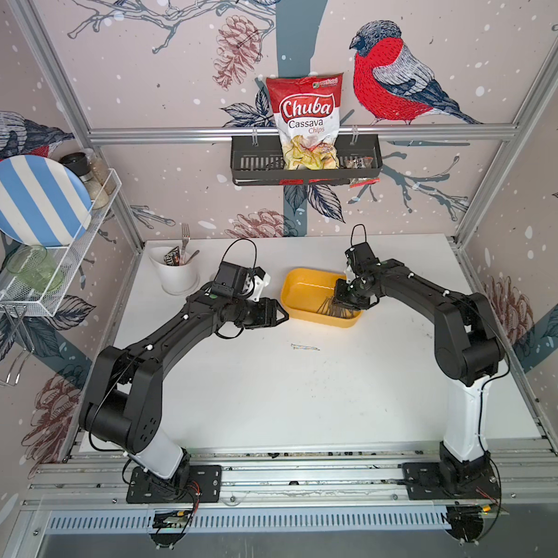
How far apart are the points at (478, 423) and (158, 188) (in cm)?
106.6
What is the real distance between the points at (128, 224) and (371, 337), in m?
0.90
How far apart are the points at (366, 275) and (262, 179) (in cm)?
39.5
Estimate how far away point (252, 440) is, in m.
0.82
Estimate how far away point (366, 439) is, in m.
0.81
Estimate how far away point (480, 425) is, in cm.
60.7
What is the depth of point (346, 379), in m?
0.91
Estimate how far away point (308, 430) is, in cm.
83.4
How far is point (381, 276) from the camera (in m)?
0.73
